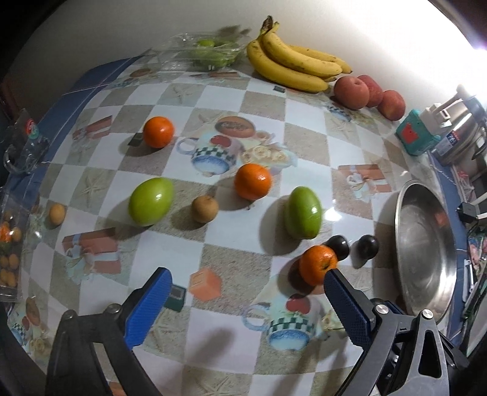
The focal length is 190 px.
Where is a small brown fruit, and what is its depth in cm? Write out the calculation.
Location: (204, 209)
Endpoints: (191, 214), (218, 204)
Size in the image = √((218 - 191)² + (214 - 204)²) = 29 px
Physical size ≈ 2.5 cm
Depth = focal length × physical size / size in the image = 190 × 2.5 / 29 = 16.4 cm
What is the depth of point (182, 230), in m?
0.172
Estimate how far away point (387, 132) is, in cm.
28.4
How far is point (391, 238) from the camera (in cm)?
19.7
